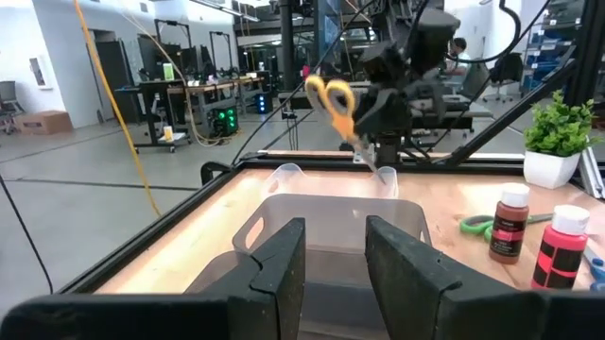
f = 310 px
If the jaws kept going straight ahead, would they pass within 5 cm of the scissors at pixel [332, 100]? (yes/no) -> Yes.
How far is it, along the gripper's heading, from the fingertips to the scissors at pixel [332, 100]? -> 29.9 cm.
